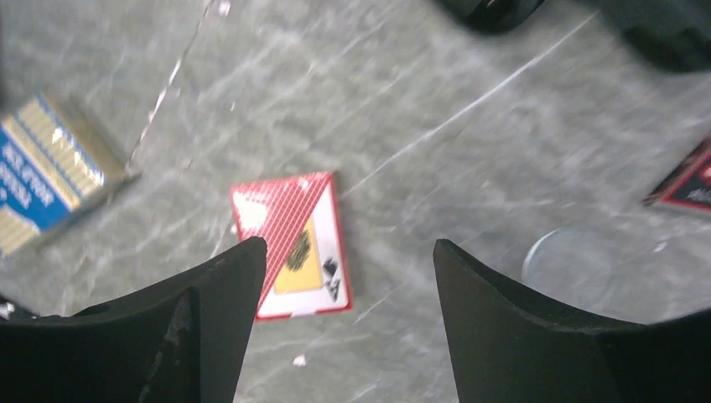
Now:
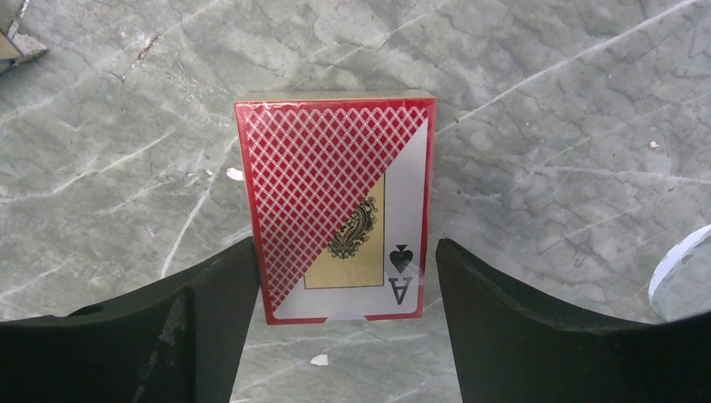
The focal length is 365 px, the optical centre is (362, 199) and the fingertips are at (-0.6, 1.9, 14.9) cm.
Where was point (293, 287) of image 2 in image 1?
[267, 294]
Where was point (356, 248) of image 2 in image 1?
[302, 264]
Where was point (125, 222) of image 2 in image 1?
[173, 265]
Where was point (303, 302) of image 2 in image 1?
[274, 304]
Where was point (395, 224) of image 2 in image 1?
[323, 246]
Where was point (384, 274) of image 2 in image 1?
[321, 280]
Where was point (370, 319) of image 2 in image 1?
[318, 313]
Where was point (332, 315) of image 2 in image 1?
[294, 311]
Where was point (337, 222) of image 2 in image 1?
[288, 249]
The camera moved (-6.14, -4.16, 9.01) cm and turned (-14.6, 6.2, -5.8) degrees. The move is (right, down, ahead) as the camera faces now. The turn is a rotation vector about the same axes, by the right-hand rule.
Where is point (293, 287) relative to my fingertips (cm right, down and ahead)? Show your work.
In image 1: (267, 294)
Lens distortion: small
Without the rotation = (267, 294) rotated by (14.6, -6.2, 5.8) degrees = (222, 189)
Parallax in y = 189 − 287 = -98 px
Pixels from centre = 189 − 199 = -10 px
Depth = (focal length × move down − pixels from centre × move ahead) ÷ parallax = (365 × (-4.16) − (-10) × 9.01) ÷ (-98) = (-1518.4 − (-90.1)) ÷ (-98) = -1428.3 ÷ (-98) = 14.6 cm
Right of the camera = (x − centre x) × depth ÷ focal length = (293 − 362) × 14.6 ÷ 365 = -2.8 cm
Down from the camera = (y − centre y) × depth ÷ focal length = (287 − 199) × 14.6 ÷ 365 = 3.5 cm
Offset = (right, down, depth) − fingertips = (-2.8, 3.5, 14.6) − (-0.6, 1.9, 14.9) = (-2.2, 1.6, -0.3) cm
Between the fingers? maybe
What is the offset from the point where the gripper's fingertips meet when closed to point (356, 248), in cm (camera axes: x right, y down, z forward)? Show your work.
In image 1: (302, 264)
Lens distortion: small
Without the rotation = (302, 264) rotated by (14.6, -6.2, 5.8) degrees = (260, 162)
Parallax in x = 260 − 356 = -96 px
Pixels from centre = 260 − 362 = -102 px
Depth = (focal length × move right − pixels from centre × move ahead) ÷ parallax = (365 × (-6.14) − (-102) × 9.01) ÷ (-96) = (-2241.1 − (-919.02)) ÷ (-96) = -1322.08 ÷ (-96) = 13.8 cm
Right of the camera = (x − centre x) × depth ÷ focal length = (356 − 362) × 13.8 ÷ 365 = -0.2 cm
Down from the camera = (y − centre y) × depth ÷ focal length = (248 − 199) × 13.8 ÷ 365 = 1.9 cm
Offset = (right, down, depth) − fingertips = (-0.2, 1.9, 13.8) − (-0.6, 1.9, 14.9) = (0.4, 0.0, -1.1) cm
Between the fingers? yes
